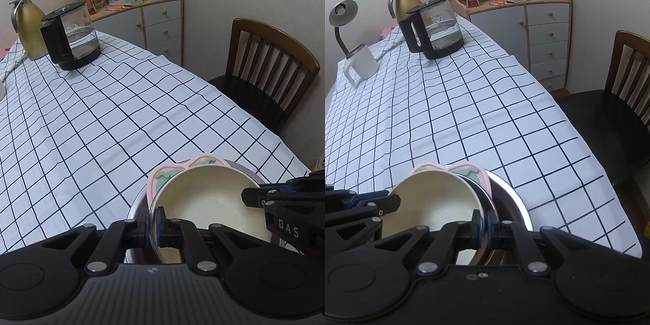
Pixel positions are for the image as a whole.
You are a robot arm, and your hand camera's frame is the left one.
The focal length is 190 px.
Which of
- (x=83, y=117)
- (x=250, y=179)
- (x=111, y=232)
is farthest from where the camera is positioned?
(x=83, y=117)

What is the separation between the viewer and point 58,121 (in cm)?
34.1

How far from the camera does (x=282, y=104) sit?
2.577 ft

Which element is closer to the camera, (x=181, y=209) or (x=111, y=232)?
(x=111, y=232)

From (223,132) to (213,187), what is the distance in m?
0.159

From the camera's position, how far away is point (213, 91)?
0.363 m

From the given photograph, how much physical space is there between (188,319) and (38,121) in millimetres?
442

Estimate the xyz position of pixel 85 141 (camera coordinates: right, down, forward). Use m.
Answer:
(-0.138, -0.037, 0.314)

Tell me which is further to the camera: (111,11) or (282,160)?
(111,11)

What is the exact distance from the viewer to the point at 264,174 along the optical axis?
0.898 feet

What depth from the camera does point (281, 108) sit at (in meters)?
0.780

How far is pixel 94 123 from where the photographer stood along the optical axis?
1.097 ft

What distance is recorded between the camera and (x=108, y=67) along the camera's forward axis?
1.364 ft

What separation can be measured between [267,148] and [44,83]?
571mm

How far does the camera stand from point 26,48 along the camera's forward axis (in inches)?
18.60

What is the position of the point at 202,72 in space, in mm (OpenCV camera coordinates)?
(280, -618, 1166)

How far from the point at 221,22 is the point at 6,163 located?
1.106m

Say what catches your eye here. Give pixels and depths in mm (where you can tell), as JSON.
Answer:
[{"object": "cream bowl", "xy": [207, 195], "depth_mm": 187}, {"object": "checked tablecloth", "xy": [84, 130], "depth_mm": 327}, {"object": "pink heart-shaped plate", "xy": [154, 176]}, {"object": "gold thermos", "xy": [28, 27]}, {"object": "glass coffee carafe", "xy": [77, 42]}, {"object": "wide metal bowl", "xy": [135, 207]}]
